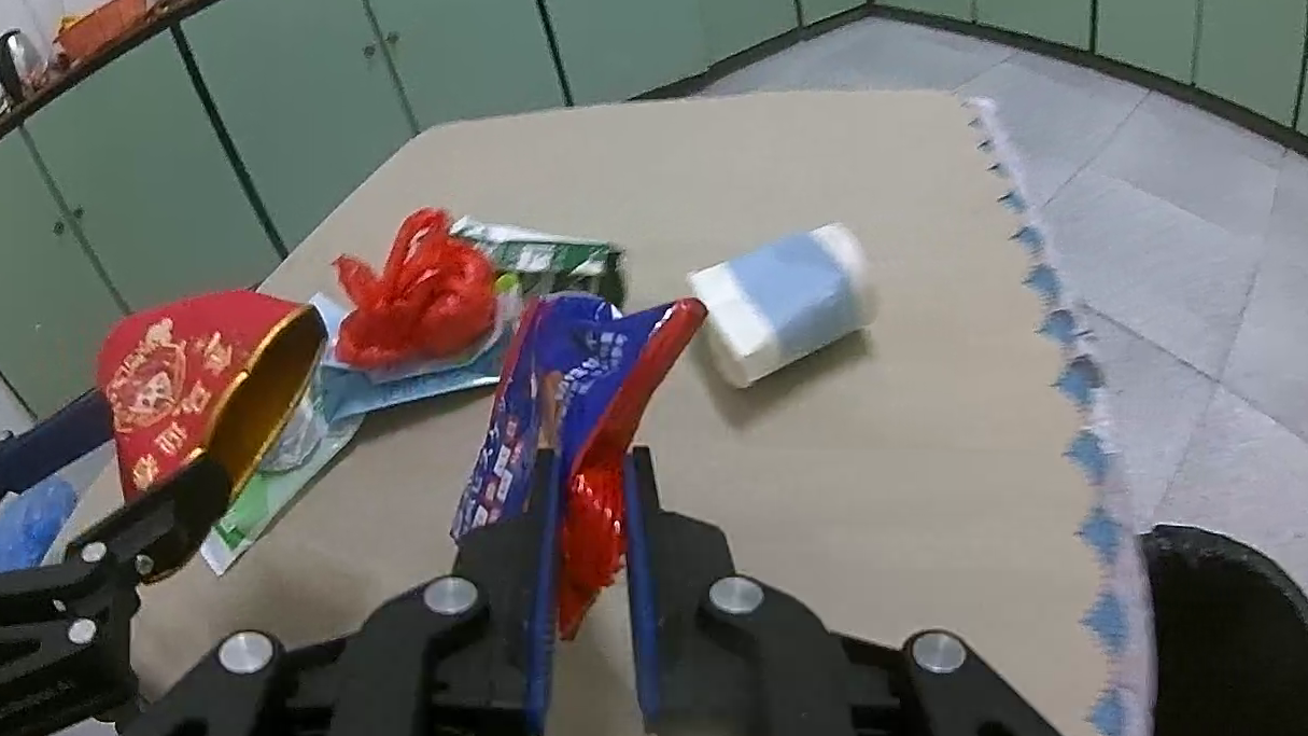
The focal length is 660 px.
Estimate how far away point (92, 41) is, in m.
1.031
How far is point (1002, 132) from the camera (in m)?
0.400
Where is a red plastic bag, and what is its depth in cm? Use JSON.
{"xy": [430, 306], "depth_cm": 30.5}
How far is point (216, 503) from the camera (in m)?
0.152
